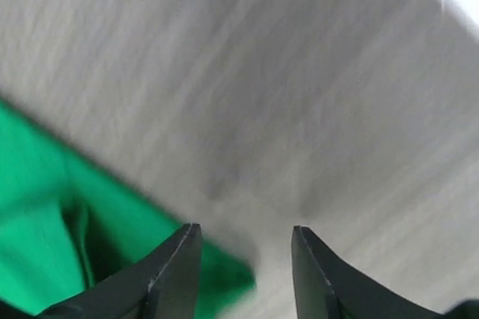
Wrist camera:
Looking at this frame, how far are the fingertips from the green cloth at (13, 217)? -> Approximately 10.6 cm.
